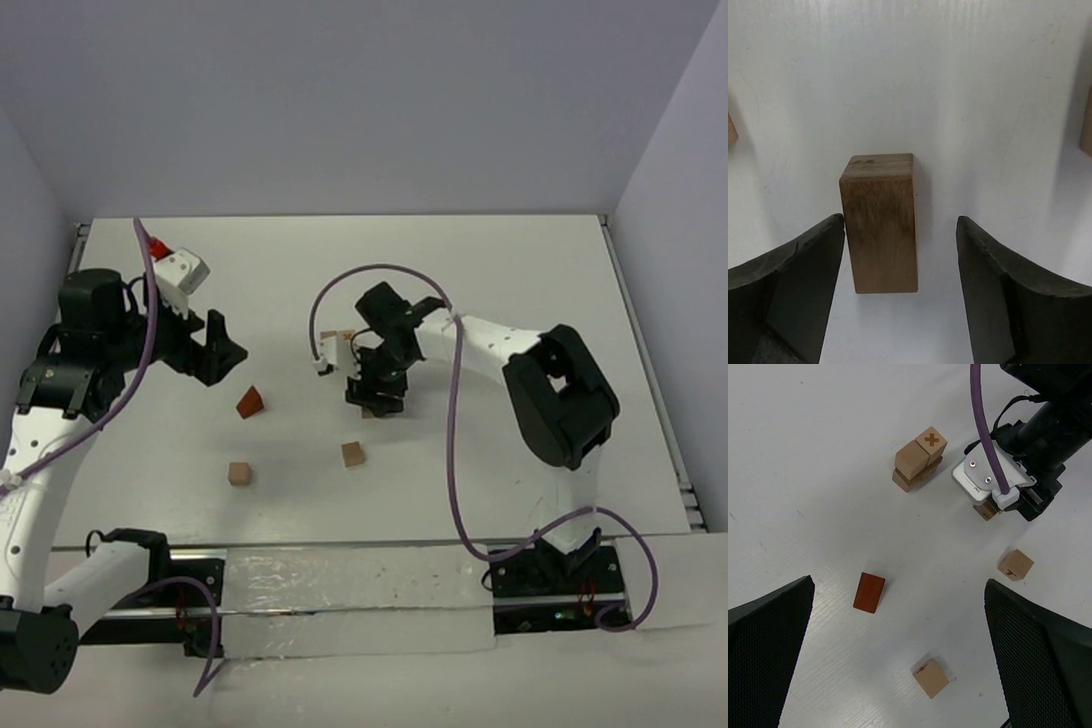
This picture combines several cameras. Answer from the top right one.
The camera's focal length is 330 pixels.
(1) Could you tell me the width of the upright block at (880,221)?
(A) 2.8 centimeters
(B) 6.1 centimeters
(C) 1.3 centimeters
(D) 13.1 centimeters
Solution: (A)
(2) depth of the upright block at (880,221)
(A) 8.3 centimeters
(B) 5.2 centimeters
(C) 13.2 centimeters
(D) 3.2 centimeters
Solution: (C)
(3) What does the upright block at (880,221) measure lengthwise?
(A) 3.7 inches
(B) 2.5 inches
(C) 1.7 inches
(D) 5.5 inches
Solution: (B)
